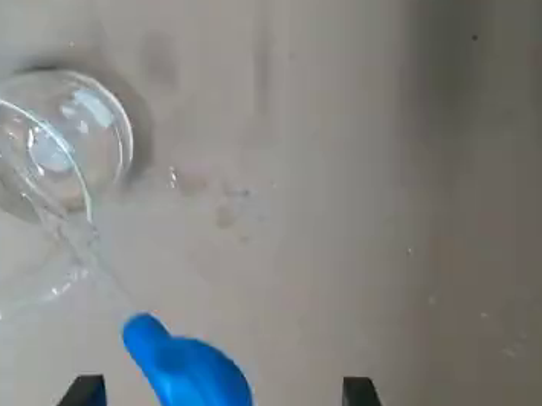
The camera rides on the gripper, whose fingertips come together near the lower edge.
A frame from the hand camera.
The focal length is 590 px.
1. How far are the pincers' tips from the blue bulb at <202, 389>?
Around 0.3 inches
